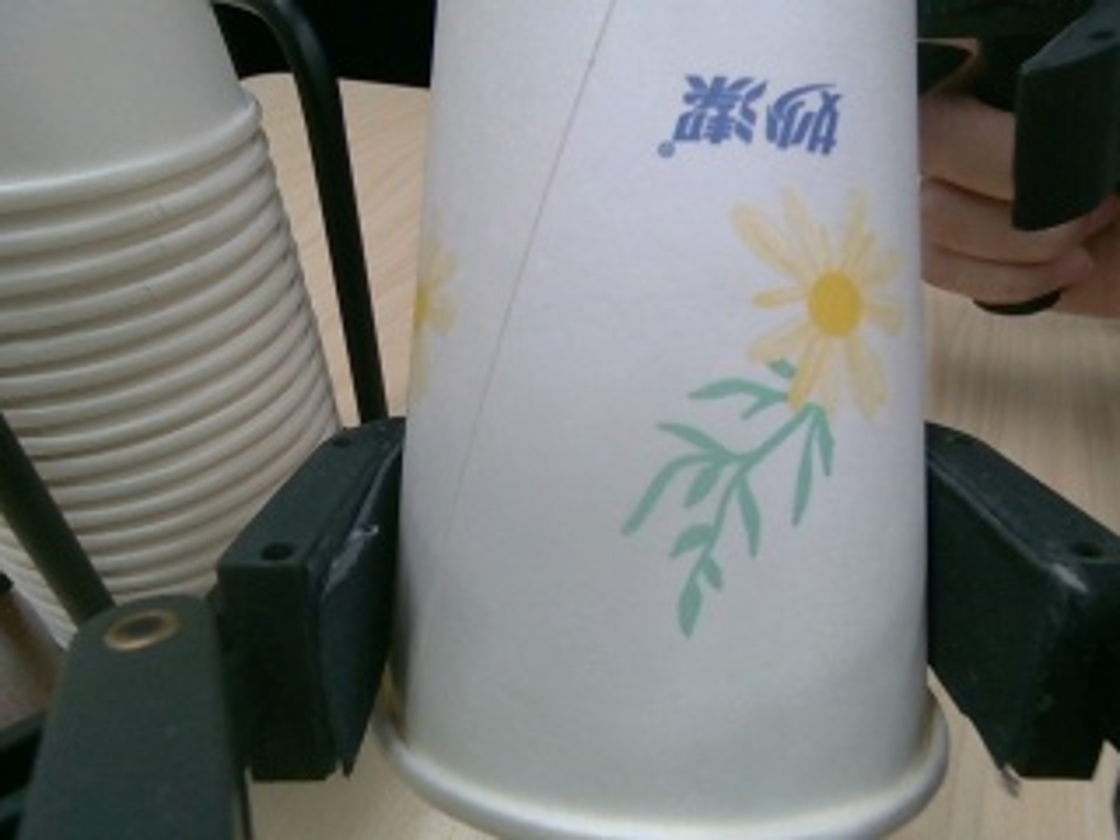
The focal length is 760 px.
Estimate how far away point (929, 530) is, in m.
0.07
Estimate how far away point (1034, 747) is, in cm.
6.4
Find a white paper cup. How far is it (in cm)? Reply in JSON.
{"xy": [659, 656], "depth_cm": 5.7}
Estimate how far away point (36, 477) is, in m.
0.11
